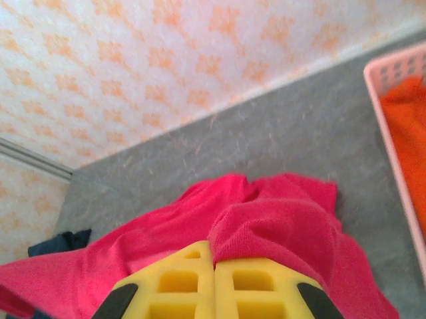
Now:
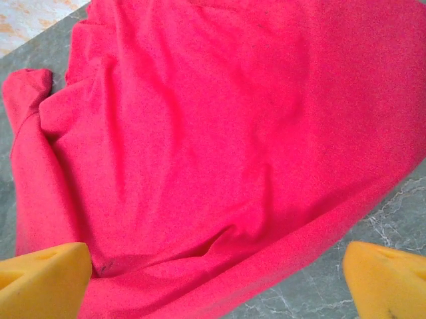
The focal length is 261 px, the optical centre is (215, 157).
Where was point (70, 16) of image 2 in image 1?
[163, 135]
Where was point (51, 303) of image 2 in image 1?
on the gripper
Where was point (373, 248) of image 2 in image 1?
on the gripper
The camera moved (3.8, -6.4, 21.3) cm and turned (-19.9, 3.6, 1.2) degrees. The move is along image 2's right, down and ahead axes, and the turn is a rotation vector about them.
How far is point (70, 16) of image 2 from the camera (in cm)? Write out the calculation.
In image 1: (163, 135)
Lens distortion: small
Corrected for the turn = (163, 135) rotated by (19.9, -3.6, -1.2) degrees = (138, 37)
Disparity in x = 138 - 70 = 68 px
Pixels from centre = 138 - 215 = -77 px
Depth = (focal length · move right - pixels from centre · move ahead) / disparity = (261 · 3.8 - (-77) · 21.3) / 68 = (991.8 - (-1640.1)) / 68 = 2631.9 / 68 = 38.7 cm
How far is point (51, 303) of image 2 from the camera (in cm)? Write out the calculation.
In image 1: it moves with the camera, so can't triangulate
Estimated depth ≈ 7.3 cm
